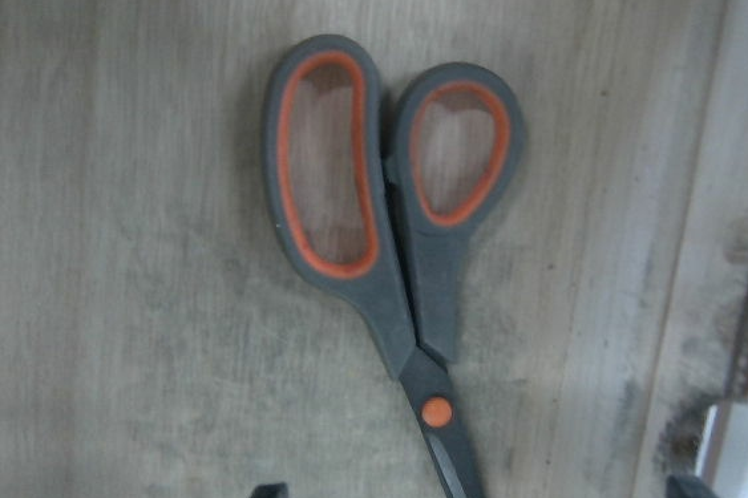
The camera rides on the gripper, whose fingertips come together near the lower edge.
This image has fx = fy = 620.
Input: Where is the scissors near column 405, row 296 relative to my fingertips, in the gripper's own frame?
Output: 1.9 centimetres left, 4.7 centimetres up, 3.5 centimetres forward
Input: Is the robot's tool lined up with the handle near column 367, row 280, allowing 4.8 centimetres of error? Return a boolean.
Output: false
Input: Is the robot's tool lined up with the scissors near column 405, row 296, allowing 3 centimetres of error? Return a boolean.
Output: false
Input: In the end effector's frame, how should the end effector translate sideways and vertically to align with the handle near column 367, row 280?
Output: 3.0 centimetres left, 5.3 centimetres up
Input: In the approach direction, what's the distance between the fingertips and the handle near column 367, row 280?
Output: 3.0 centimetres
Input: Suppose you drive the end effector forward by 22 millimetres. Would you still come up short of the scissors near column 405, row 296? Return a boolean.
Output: true
